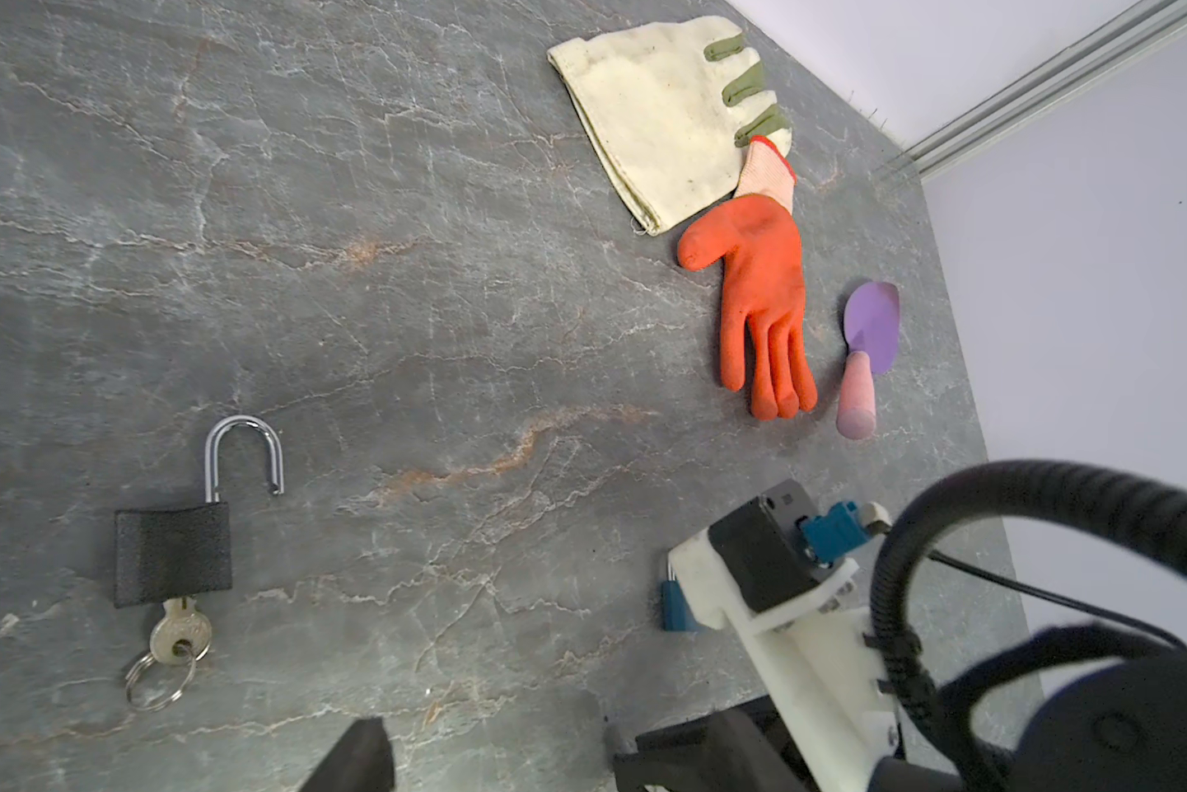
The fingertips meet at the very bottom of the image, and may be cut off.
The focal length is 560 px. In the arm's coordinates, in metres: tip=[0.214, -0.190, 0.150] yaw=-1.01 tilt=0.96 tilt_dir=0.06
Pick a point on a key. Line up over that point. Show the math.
Key: at (179, 639)
Where the gripper would land: (318, 695)
Gap right in the image ~ -0.046 m
Gap up in the image ~ 0.018 m
Image right, in the arm's axes = (cos(yaw), sin(yaw)) = (cos(-1.01), sin(-1.01)) = (0.532, -0.847)
Image up, in the arm's axes = (-sin(yaw), cos(yaw)) = (0.847, 0.532)
Move = gap right * image right + gap up * image up = -0.046 * (0.532, -0.847) + 0.018 * (0.847, 0.532) = (-0.009, 0.049) m
New position = tip + move = (0.214, -0.190) + (-0.009, 0.049) = (0.205, -0.141) m
Length of the move = sqrt((-0.009)**2 + 0.049**2) = 0.050 m
Already lined up (within 0.02 m)? 0.050 >= 0.02, so no
